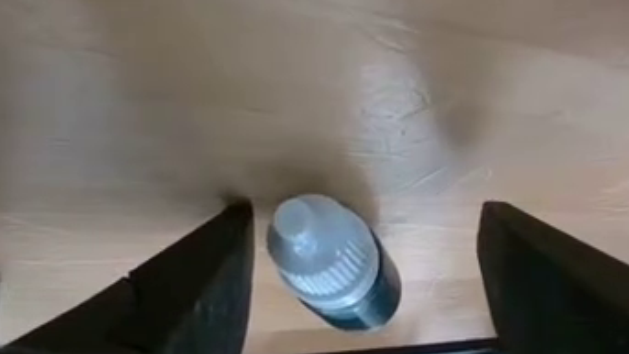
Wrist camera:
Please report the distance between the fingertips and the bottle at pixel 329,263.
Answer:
Close to 0.7 inches.
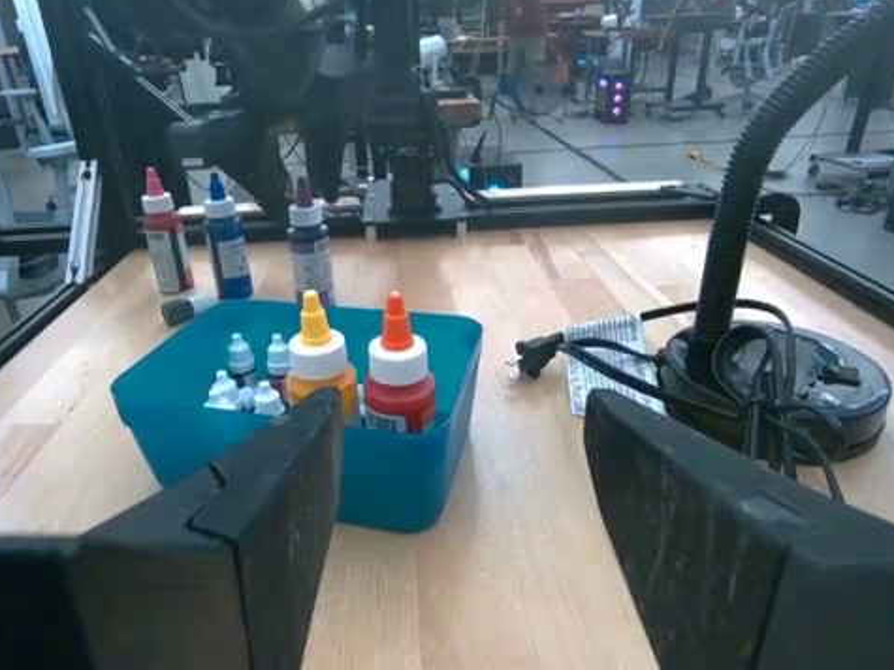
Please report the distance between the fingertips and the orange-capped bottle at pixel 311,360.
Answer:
Close to 7.1 inches.
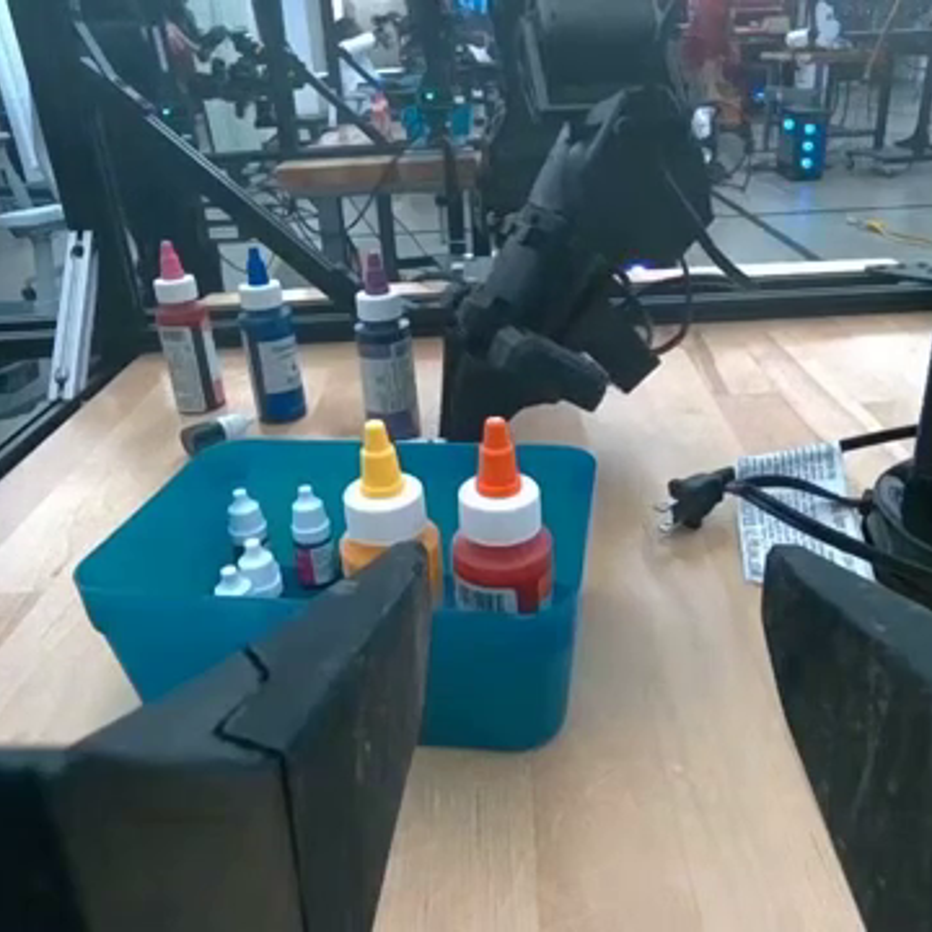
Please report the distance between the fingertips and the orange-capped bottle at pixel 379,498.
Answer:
Close to 6.9 inches.
